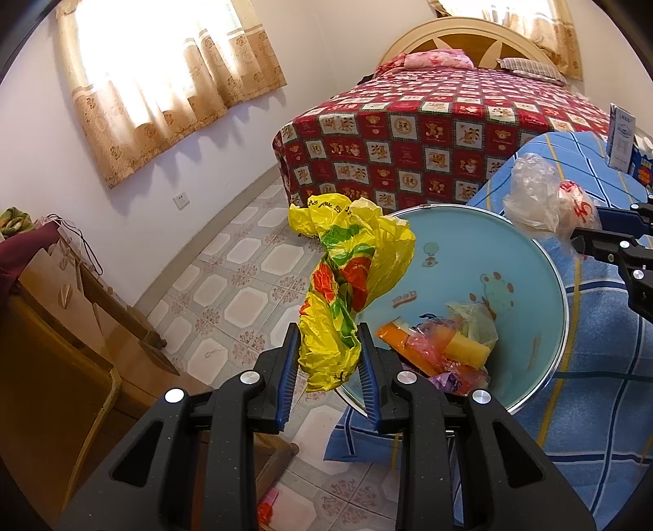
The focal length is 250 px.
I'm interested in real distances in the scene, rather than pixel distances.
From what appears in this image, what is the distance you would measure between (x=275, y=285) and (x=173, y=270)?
2.540 feet

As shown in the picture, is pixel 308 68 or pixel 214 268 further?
pixel 308 68

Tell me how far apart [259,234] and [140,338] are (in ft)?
2.931

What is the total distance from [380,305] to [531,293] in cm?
19.0

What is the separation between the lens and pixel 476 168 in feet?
2.020

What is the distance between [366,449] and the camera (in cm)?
31.4

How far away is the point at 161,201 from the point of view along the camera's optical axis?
1.209 metres

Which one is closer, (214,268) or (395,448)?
(395,448)

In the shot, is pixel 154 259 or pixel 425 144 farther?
pixel 154 259

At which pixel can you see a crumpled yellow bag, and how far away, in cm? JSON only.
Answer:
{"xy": [346, 286], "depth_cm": 11.8}

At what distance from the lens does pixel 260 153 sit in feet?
5.828

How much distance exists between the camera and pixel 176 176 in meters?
1.253

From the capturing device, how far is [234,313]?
3.507 feet

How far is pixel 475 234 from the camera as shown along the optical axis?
0.242 meters

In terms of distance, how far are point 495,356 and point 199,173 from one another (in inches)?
66.67

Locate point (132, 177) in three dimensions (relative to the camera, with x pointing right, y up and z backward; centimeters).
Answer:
(-106.6, 50.2, -100.7)

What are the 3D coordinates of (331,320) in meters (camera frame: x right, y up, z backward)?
(0.002, -0.023, -0.110)

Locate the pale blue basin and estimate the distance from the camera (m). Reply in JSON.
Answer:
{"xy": [469, 253], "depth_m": 0.264}

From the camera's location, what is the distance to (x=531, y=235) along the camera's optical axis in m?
0.109
